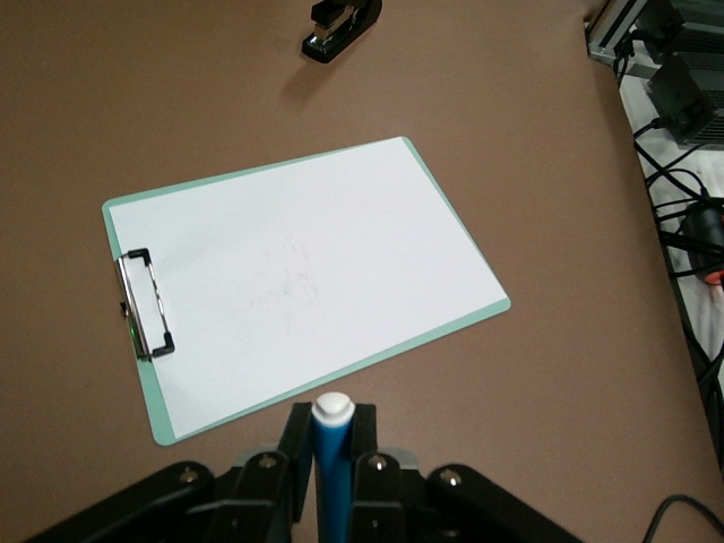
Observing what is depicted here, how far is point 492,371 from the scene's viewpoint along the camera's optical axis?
366mm

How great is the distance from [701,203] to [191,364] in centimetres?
53.1

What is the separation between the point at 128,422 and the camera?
0.303 metres

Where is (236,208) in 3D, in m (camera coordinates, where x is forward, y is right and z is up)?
(0.402, -0.117, 0.059)

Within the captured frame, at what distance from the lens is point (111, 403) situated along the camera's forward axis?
307mm

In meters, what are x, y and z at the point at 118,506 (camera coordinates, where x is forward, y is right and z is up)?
(0.100, -0.057, -0.054)

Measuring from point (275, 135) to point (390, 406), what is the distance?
0.974ft

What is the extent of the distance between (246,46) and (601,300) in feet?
1.589

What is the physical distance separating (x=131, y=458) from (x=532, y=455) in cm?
29.0

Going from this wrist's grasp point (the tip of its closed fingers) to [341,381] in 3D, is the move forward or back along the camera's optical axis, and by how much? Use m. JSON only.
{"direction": "forward", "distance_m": 0.177}

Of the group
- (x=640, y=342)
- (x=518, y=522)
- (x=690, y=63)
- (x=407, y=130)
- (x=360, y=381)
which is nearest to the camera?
(x=518, y=522)

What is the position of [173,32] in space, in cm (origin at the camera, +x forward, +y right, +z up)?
(51.2, -22.6, 28.5)

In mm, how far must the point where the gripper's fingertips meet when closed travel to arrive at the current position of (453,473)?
64

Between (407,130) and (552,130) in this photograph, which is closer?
(407,130)

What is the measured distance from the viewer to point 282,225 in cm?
40.0

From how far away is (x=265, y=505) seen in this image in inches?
3.78

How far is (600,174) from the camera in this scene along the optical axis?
50.9 centimetres

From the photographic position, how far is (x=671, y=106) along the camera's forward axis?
0.584m

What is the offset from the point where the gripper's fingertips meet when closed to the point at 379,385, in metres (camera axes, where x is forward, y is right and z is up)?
(0.181, 0.022, -0.028)

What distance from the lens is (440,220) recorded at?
0.434 m

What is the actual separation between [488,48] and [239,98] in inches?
13.82

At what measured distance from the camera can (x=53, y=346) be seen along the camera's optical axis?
31.9 cm

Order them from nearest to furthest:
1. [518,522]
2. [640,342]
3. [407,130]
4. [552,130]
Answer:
1. [518,522]
2. [640,342]
3. [407,130]
4. [552,130]

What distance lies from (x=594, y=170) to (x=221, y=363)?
461 millimetres

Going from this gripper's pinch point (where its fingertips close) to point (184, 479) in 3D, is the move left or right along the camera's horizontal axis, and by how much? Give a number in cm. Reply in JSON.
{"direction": "left", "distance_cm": 3.4}

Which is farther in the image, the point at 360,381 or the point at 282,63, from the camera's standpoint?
the point at 282,63

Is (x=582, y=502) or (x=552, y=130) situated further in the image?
(x=552, y=130)
